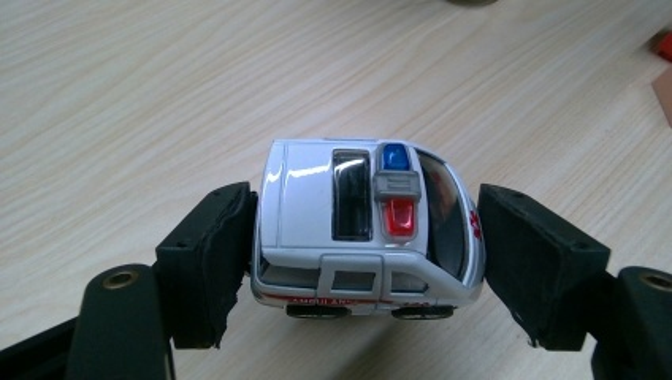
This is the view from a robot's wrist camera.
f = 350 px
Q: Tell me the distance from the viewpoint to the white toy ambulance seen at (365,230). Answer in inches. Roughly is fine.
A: I'd estimate 3 inches.
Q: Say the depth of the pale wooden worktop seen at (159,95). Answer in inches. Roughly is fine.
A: Roughly 7 inches from the viewpoint.
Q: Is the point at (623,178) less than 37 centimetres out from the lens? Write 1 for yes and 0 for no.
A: 1
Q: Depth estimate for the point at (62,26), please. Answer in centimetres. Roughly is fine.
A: Estimated at 22 centimetres.
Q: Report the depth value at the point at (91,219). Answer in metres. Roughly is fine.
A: I'd estimate 0.15 metres.
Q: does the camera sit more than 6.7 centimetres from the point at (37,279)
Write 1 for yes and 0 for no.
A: 1
